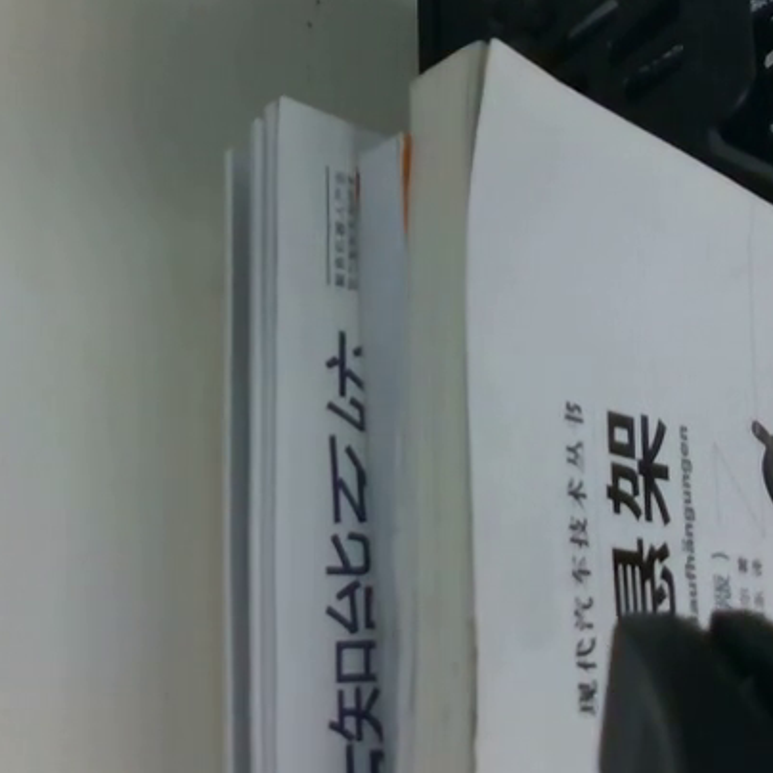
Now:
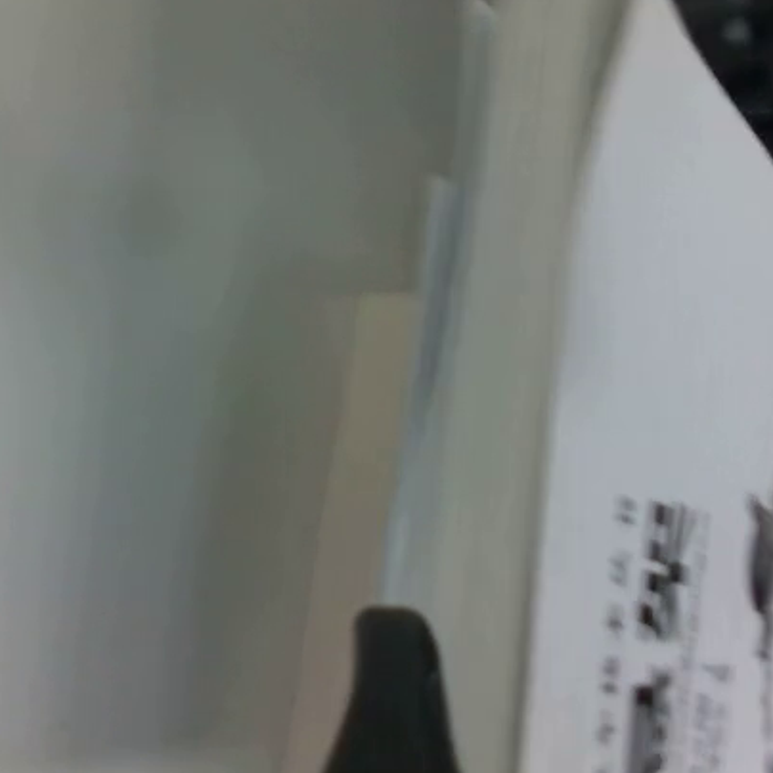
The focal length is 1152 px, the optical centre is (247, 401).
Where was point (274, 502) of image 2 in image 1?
[162, 477]
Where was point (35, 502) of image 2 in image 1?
out of view
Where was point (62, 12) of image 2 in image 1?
out of view
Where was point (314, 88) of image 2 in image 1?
[146, 121]
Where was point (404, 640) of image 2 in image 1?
on the gripper
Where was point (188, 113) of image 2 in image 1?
[6, 156]
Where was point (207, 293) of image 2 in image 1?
[50, 300]
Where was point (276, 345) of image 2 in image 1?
[139, 339]
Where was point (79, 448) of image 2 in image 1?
out of view
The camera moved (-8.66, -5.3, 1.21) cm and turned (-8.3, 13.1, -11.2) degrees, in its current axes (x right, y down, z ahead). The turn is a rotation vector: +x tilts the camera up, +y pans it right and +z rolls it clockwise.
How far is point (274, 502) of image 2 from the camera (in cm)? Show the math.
Same point in image 1: (162, 477)
Lens distortion: small
Corrected for the turn = (162, 477) rotated by (8.3, -13.1, 11.2) degrees = (-109, 264)
Parallax in x = -109 - 274 = -383 px
Pixels from centre = -109 - 247 = -356 px
Depth = (focal length * move right - pixels from centre * move ahead) / parallax = (1152 * (-8.66) - (-356) * 1.21) / (-383) = (-9976.32 - (-430.76)) / (-383) = -9545.56 / (-383) = 24.9 cm
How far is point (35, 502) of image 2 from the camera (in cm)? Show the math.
Same point in image 1: out of view, so can't triangulate
Estimated depth ≈ 19.9 cm
